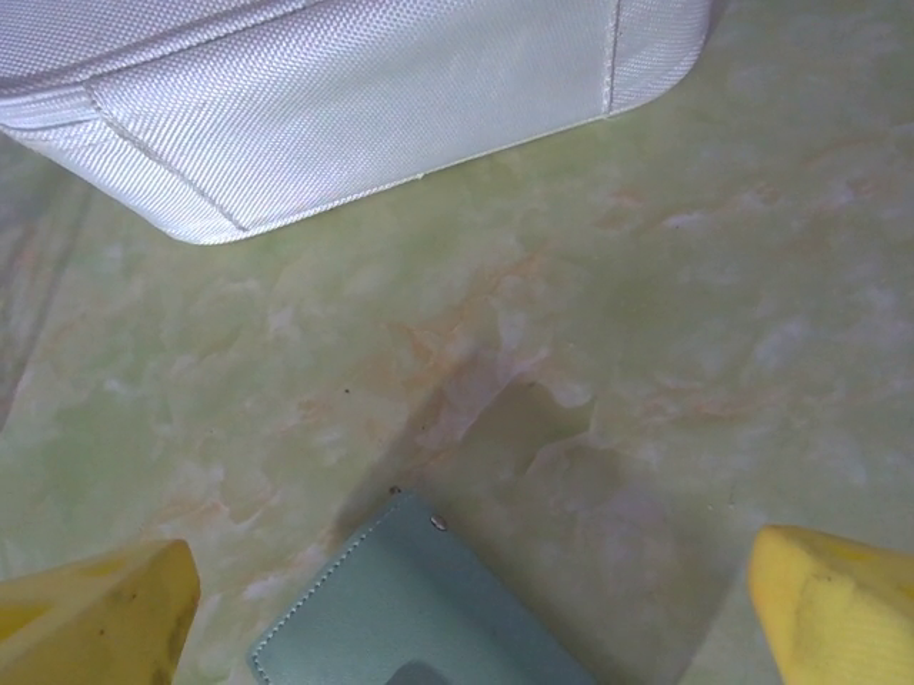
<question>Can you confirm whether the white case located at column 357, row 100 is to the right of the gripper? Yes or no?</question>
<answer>no</answer>
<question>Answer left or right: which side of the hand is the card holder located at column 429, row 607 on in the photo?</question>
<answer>left</answer>
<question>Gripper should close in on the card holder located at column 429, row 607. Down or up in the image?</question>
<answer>down</answer>
